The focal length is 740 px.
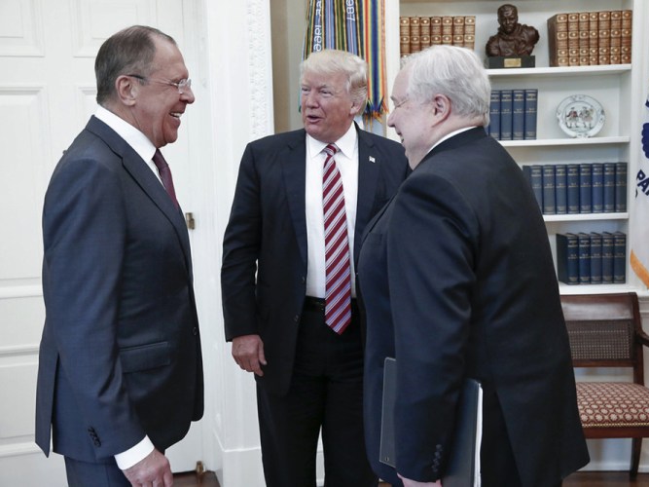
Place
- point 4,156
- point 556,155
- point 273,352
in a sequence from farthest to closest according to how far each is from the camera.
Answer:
point 556,155 → point 4,156 → point 273,352

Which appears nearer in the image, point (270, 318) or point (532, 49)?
point (270, 318)

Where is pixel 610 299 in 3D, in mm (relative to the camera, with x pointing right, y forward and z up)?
(1334, 3425, -261)

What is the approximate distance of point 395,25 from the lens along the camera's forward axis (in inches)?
128

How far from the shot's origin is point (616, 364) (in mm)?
3415

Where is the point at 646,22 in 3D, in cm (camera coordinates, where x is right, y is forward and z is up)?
(148, 336, 101)

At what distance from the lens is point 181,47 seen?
3299 mm

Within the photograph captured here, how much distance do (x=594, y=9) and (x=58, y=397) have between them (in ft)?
10.4

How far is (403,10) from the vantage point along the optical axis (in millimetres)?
3665

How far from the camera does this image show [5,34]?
3058 millimetres

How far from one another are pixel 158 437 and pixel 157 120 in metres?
0.72

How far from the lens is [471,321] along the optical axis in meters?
1.48

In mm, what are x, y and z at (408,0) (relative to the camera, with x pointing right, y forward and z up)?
(409, 3606, 1188)

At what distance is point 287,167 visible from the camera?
238 cm

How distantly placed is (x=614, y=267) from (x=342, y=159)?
1.83 meters

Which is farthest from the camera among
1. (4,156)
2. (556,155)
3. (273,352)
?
(556,155)

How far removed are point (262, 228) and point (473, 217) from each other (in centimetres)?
112

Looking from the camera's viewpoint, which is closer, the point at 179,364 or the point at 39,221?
the point at 179,364

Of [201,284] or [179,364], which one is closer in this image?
[179,364]

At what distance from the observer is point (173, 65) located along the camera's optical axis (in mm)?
1705

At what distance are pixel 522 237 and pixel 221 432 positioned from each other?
2.16 meters

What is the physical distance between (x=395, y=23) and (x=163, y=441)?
223 cm

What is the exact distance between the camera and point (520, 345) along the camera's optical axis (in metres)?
1.49
